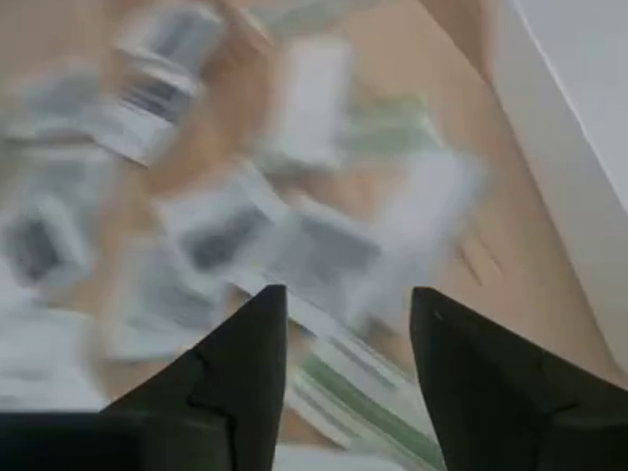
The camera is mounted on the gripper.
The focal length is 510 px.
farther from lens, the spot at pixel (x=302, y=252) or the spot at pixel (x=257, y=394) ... the spot at pixel (x=302, y=252)
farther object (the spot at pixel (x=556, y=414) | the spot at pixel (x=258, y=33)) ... the spot at pixel (x=258, y=33)
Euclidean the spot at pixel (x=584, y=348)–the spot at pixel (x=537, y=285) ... 1.0 inches
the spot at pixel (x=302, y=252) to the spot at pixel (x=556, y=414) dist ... 5.9 inches
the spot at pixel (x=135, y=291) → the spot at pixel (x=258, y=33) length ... 6.1 inches
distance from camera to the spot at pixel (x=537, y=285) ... 7.3 inches
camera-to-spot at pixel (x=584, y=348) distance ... 6.7 inches
